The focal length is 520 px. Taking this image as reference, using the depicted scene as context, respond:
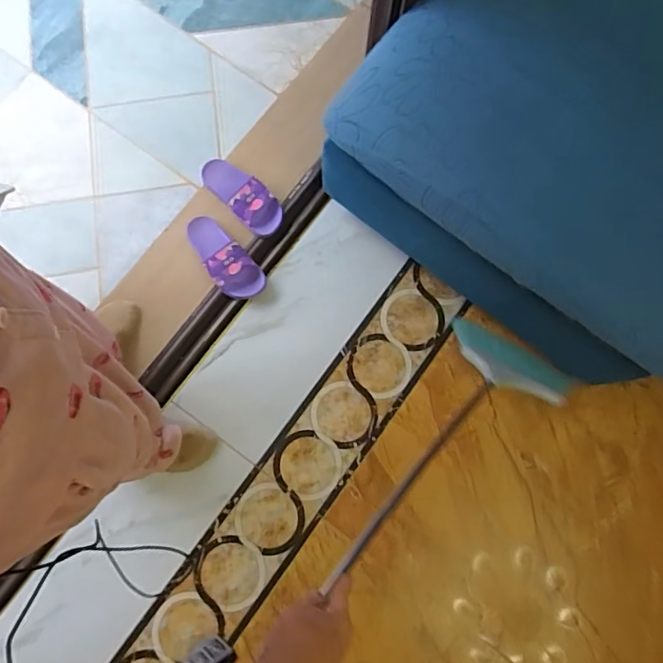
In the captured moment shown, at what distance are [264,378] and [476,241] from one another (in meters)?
0.55

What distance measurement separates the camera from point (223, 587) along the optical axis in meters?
1.08

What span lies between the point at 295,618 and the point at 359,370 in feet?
2.34

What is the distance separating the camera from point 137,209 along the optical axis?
1.28 metres

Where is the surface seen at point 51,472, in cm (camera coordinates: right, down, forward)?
(-21.1, 10.6, 39.3)

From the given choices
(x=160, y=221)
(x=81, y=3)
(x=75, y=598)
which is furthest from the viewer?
(x=81, y=3)

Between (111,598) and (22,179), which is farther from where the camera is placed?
(22,179)

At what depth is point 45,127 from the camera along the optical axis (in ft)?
4.52

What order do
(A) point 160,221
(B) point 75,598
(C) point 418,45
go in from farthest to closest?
(A) point 160,221
(B) point 75,598
(C) point 418,45

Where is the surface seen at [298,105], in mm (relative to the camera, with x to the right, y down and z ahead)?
(-85, -580, 1334)

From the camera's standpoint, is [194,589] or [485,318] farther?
[485,318]

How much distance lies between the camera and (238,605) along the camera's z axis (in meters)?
1.07

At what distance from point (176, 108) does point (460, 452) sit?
3.677ft

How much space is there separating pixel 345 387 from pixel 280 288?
0.27m

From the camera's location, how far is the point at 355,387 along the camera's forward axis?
3.847 ft

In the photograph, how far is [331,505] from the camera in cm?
111.1

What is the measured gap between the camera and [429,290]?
1226mm

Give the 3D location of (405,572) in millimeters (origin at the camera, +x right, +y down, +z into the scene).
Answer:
(157, 508, 1095)

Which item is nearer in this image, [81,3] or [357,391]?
[357,391]

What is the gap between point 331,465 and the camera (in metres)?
1.13

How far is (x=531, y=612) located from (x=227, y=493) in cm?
69.1

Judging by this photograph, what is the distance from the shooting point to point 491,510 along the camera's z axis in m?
1.13

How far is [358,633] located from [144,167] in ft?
3.93
